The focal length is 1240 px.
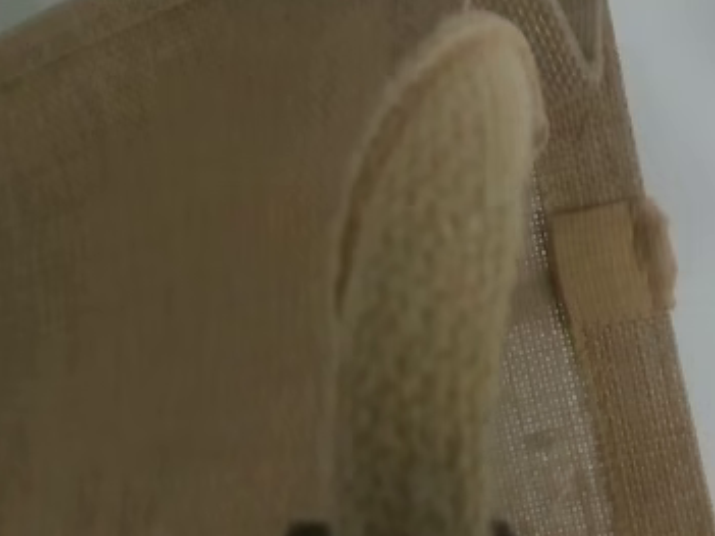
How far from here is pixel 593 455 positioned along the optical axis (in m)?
0.445

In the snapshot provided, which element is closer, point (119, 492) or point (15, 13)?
point (119, 492)

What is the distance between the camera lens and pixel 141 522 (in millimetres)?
413

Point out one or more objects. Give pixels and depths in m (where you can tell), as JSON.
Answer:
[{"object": "handle", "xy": [432, 363]}, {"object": "bag", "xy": [149, 363], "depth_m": 0.415}]

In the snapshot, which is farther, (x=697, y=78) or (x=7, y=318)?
(x=697, y=78)

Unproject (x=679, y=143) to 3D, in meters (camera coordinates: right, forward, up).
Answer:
(0.133, 0.517, 0.051)

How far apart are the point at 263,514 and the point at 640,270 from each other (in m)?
0.174

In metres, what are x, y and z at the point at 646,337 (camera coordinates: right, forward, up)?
(0.108, 0.464, -0.026)

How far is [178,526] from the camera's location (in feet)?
1.334

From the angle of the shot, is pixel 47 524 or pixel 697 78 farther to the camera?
pixel 697 78

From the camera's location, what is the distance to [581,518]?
439 mm

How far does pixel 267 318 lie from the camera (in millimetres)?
398

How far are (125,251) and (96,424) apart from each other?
0.060 meters

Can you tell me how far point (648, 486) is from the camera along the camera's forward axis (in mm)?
449

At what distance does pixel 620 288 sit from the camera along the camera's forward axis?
462 millimetres

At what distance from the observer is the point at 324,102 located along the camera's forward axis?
38.7 centimetres

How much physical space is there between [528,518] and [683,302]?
0.120 meters

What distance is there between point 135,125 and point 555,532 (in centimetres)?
20.4
